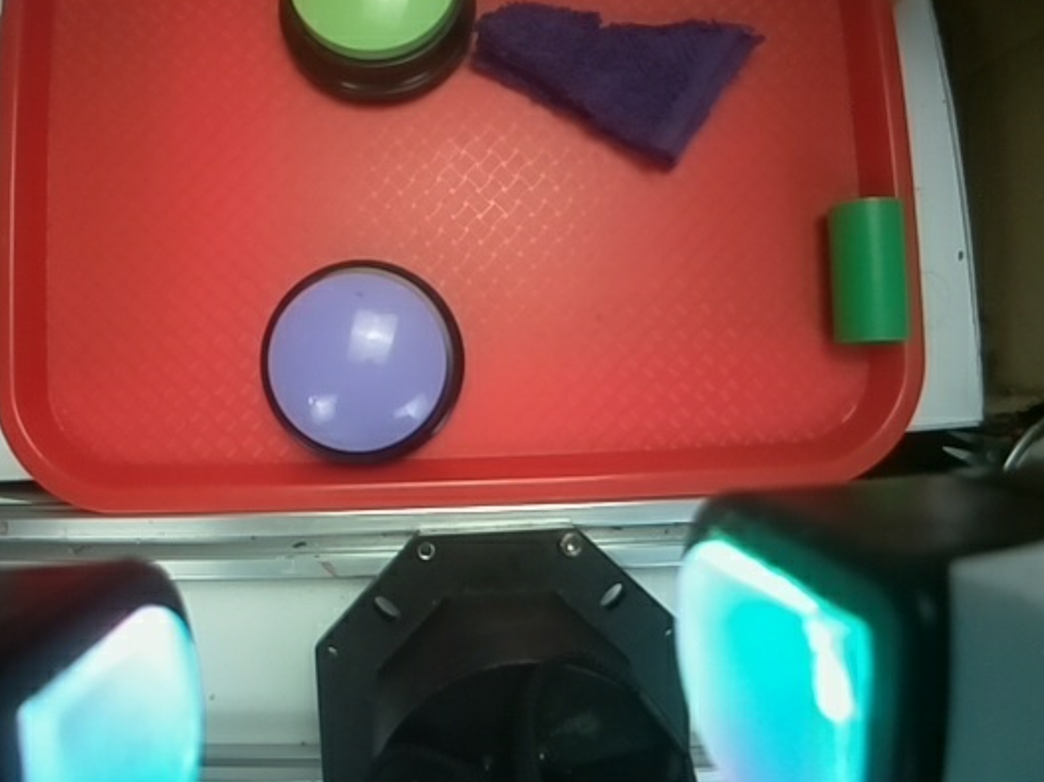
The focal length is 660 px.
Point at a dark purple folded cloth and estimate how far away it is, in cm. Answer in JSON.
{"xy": [626, 66], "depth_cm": 28.1}
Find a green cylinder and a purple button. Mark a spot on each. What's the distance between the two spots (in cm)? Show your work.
Green cylinder: pixel (868, 268), depth ≈ 27.3 cm
Purple button: pixel (360, 356), depth ≈ 25.5 cm
Difference in the image plane ≈ 21.8 cm
Depth difference = 27.3 − 25.5 = 1.8 cm
Total distance = √(difference in the image plane² + depth difference²) = √(21.8² + 1.8²) = 21.9 cm
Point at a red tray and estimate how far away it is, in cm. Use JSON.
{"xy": [636, 352], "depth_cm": 29.2}
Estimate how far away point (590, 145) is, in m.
0.29
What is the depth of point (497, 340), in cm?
29.1
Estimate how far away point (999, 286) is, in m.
0.29
